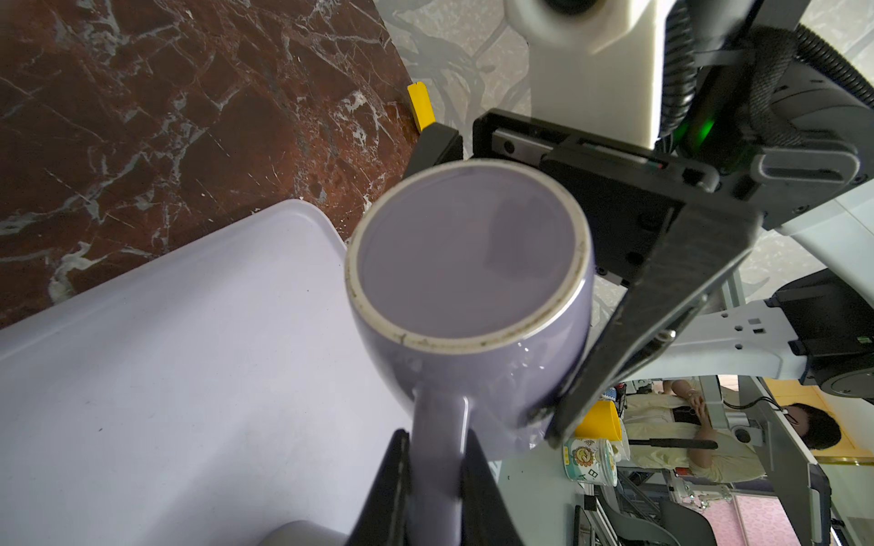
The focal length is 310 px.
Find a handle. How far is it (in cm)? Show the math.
Pixel: (441, 412)
Edges: (410, 466), (460, 469)
Size in the image = sqrt((460 - 410)^2 + (469 - 466)^2) = 50 px
Real size: about 1.2 cm
Depth = focal length * real size / size in the image = 310 * 1.2 / 50 = 7.4 cm
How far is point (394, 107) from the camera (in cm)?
47.6
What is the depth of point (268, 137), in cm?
28.5
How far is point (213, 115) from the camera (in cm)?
24.9
